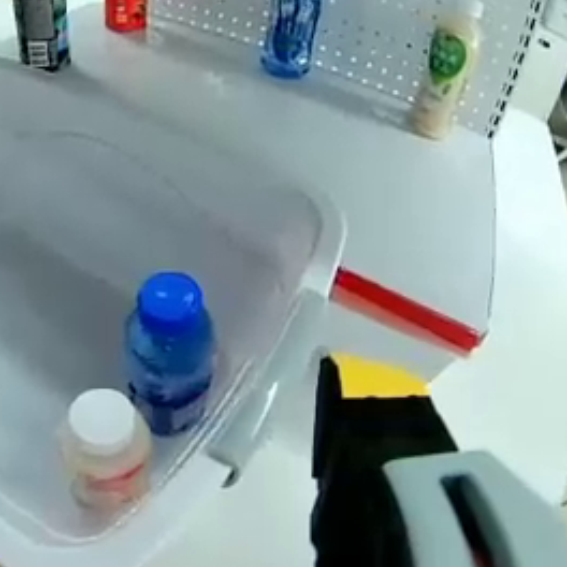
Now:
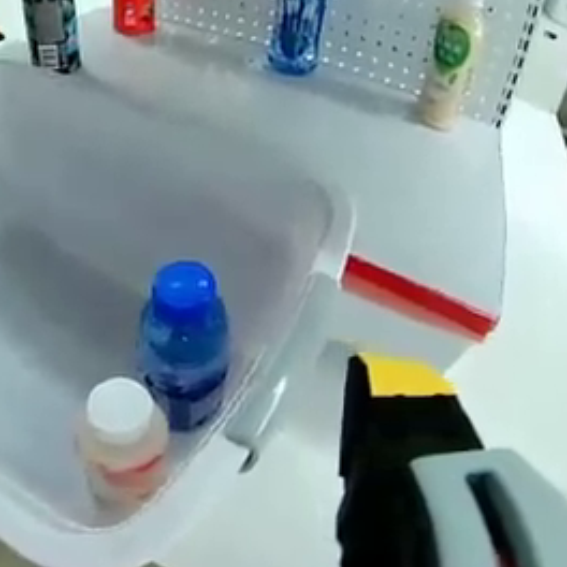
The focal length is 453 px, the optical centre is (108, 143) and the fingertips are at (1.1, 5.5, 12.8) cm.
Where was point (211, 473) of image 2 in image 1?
[193, 491]
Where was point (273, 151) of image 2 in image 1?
[264, 157]
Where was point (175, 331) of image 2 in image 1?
[159, 341]
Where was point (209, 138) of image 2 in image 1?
[199, 145]
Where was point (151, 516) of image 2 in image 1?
[134, 525]
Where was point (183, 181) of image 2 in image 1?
[172, 187]
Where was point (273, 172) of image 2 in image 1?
[263, 181]
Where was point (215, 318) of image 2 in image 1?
[201, 330]
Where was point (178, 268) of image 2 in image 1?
[165, 278]
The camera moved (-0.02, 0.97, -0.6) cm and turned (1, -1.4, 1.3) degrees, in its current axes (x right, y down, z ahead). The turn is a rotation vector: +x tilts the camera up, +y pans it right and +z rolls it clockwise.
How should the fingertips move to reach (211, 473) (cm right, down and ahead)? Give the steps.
Match in image 1: (193, 491)
Lens distortion: too large to triangulate
Depth by eye ≈ 15.1 cm
Right of the camera ≈ 4.4 cm
Down from the camera ≈ 14.0 cm
Offset = (right, down, depth) − fingertips = (4.4, 14.0, 15.1) − (1.1, 5.5, 12.8) = (3.3, 8.5, 2.3) cm
Between the fingers? no
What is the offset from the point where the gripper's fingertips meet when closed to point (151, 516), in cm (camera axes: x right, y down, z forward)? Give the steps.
Match in image 1: (134, 525)
Lens distortion: too large to triangulate
Depth by eye ≈ 13.7 cm
Right of the camera ≈ 1.8 cm
Down from the camera ≈ 15.2 cm
Offset = (right, down, depth) − fingertips = (1.8, 15.2, 13.7) − (1.1, 5.5, 12.8) = (0.7, 9.7, 0.9) cm
Between the fingers? no
